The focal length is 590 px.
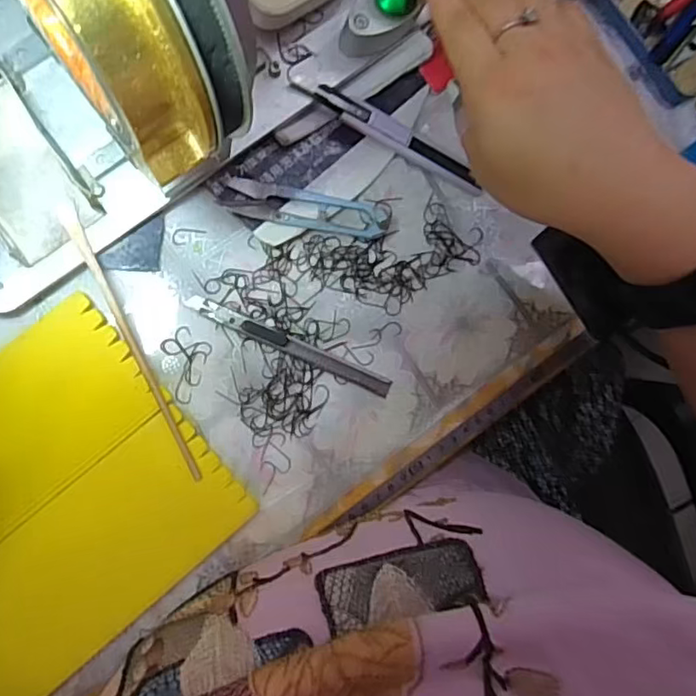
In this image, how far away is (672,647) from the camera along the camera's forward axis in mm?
230

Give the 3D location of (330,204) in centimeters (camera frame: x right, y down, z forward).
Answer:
(-1.3, -8.7, 35.3)

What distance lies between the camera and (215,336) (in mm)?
339

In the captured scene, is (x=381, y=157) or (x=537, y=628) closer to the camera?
(x=537, y=628)

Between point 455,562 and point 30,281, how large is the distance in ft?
0.846

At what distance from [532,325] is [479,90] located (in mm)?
159

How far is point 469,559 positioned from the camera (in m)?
0.281

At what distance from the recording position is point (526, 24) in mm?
289

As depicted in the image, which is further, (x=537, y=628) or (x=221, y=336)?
(x=221, y=336)

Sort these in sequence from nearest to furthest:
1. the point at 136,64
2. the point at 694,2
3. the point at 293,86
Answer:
the point at 136,64
the point at 293,86
the point at 694,2

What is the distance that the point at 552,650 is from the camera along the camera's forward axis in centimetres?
23.9

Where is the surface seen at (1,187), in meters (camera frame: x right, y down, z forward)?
(-0.187, -0.086, 0.292)

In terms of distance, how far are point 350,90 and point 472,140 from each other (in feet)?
0.306

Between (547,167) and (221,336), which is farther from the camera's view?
(221,336)

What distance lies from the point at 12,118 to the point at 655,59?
0.398 m

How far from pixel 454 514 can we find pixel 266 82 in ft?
0.851

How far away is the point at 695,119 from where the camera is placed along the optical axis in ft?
1.377

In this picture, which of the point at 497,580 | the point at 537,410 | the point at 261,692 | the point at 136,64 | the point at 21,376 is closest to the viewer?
the point at 136,64

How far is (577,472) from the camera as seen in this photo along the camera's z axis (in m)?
0.563

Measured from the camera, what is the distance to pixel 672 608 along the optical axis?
0.235 meters

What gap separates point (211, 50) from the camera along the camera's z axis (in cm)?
17.0

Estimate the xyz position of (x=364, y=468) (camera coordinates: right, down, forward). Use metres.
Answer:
(0.007, 0.072, 0.364)

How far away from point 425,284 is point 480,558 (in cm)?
16.6
